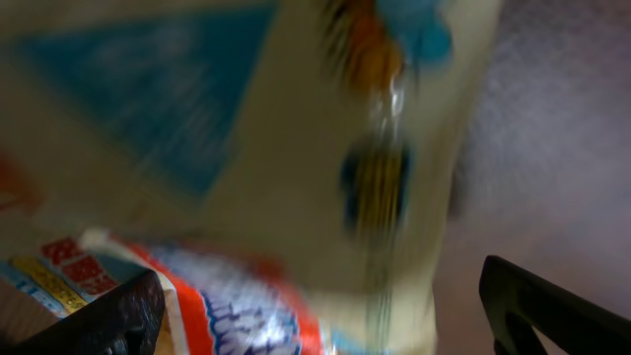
Now determine: point [558, 268] or point [113, 326], which is farther from the camera?
point [558, 268]

For this image, determine the depth of point [491, 246].
112 millimeters

How far away from the viewer does point [629, 246] sit?
108 millimeters

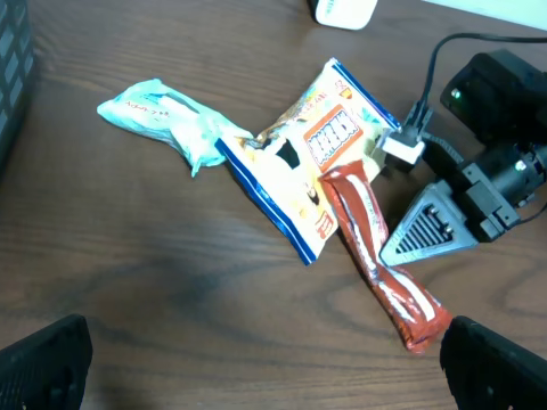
Now determine: point [71, 116] or point [89, 255], which is farther from the camera?
point [71, 116]

For this image, determine the depth of point [348, 337].
310 millimeters

How far away from the viewer does point [128, 121] sit?
338 millimeters

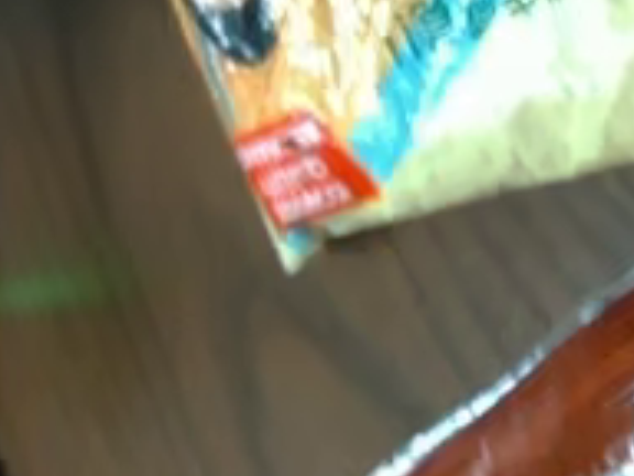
Now determine: point [447, 242] or point [338, 21], which is farther from the camera?
point [447, 242]

For this image, determine the depth of point [229, 97].
164 millimeters

How far away from the viewer does point [447, 196] sit?
149 millimeters

